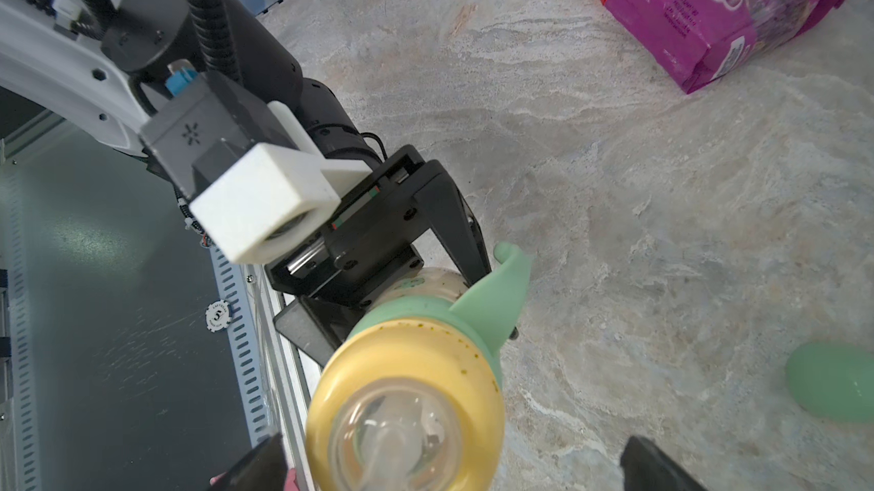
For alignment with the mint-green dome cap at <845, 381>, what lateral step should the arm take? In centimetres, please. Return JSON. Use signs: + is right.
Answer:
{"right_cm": 29}
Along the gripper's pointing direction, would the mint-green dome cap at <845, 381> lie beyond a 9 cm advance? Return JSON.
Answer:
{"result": true}
